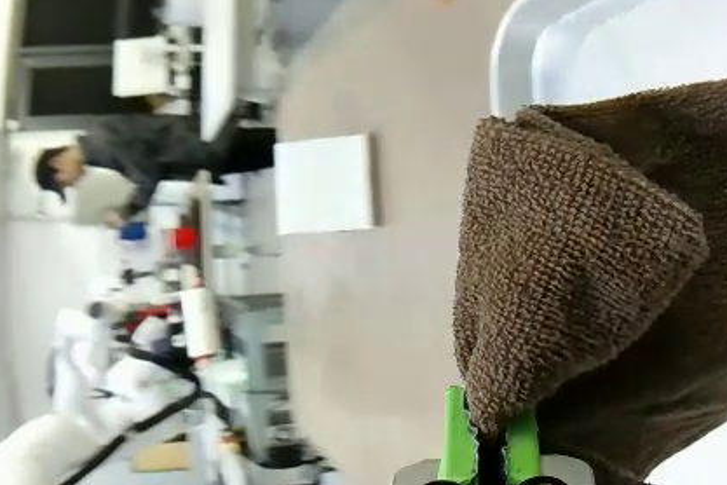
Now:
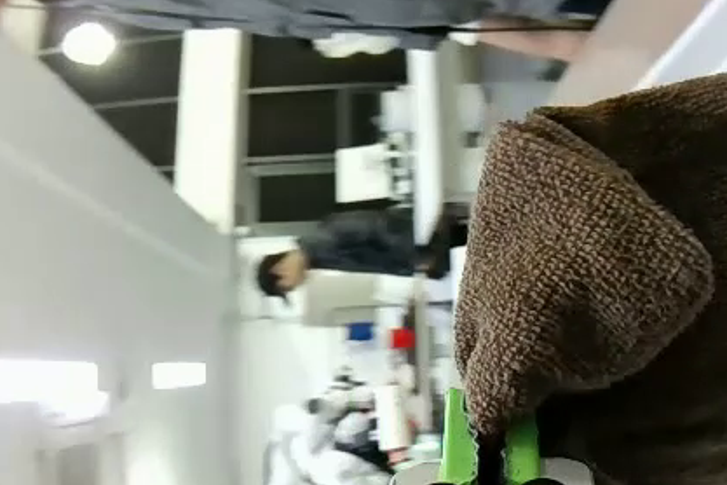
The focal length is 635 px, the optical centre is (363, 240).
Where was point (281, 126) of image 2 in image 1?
[58, 16]
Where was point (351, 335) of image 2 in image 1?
[124, 235]
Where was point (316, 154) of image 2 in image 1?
[92, 45]
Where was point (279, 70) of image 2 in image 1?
out of view
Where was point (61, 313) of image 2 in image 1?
out of view
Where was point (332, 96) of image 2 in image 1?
out of view
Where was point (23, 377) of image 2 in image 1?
out of view
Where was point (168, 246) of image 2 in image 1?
out of view
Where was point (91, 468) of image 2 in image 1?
out of view
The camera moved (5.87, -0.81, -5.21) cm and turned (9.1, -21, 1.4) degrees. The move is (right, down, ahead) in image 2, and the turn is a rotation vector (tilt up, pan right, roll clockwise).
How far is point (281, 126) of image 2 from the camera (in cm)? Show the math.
Same point in image 1: (58, 16)
Lens distortion: too large to triangulate
Depth by eye ≈ 612.2 cm
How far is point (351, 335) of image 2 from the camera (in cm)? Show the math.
Same point in image 1: (124, 235)
Lens distortion: too large to triangulate
Depth by eye ≈ 550.7 cm
